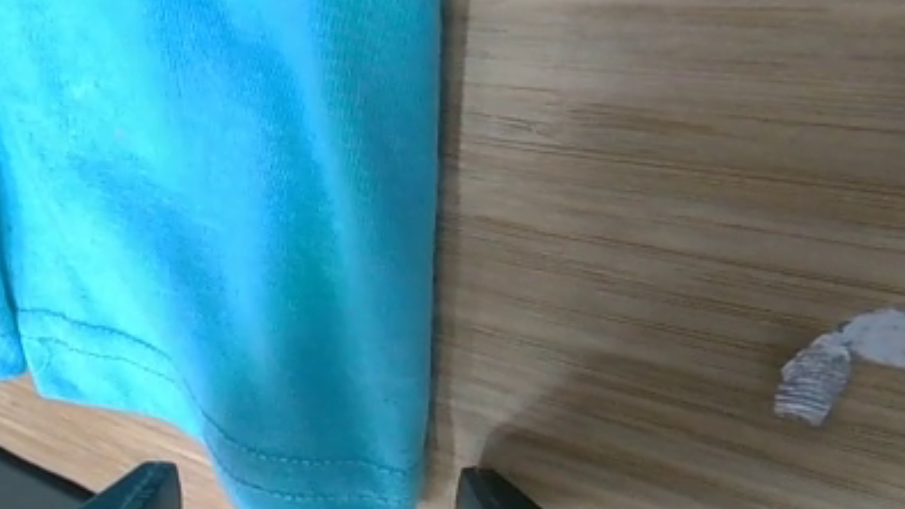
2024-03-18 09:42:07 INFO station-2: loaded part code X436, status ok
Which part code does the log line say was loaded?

X436

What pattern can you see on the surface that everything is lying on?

It has a wood grain of fine, darker streaks running roughly from side to side.

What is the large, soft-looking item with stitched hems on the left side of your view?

It is a piece of fabric that looks like a garment, possibly a shirt.

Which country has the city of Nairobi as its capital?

Kenya

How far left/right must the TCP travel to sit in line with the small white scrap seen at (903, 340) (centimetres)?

6.6 cm to the right

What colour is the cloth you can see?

Bright turquoise blue

